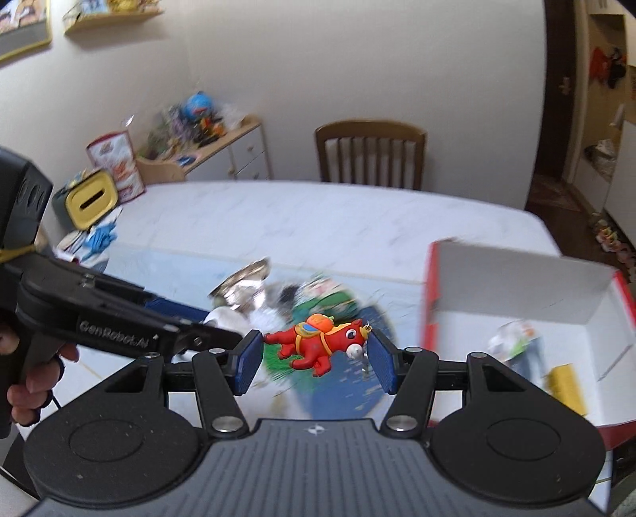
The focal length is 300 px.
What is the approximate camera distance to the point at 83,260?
57.6 centimetres

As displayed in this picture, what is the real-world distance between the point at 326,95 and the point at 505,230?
3.157ft

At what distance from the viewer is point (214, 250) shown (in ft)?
1.756

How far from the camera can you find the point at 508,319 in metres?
0.337

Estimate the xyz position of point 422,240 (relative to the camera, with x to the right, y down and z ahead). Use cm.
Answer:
(18.6, -4.3, 49.1)

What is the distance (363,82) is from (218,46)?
695mm

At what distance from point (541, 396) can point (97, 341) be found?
0.162m

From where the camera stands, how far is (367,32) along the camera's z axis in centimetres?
89.4

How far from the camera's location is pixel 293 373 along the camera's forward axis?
326 mm

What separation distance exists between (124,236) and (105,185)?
0.237 m

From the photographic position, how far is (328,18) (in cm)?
88.9

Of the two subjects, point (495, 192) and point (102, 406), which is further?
point (495, 192)

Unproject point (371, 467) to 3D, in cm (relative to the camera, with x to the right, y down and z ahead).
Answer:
(1.0, 3.6, 4.4)

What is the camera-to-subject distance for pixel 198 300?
435 mm

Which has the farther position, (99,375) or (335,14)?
(335,14)

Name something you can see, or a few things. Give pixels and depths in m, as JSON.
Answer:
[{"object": "red toy horse keychain", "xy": [318, 346], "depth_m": 0.132}]

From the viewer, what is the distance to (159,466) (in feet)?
0.128
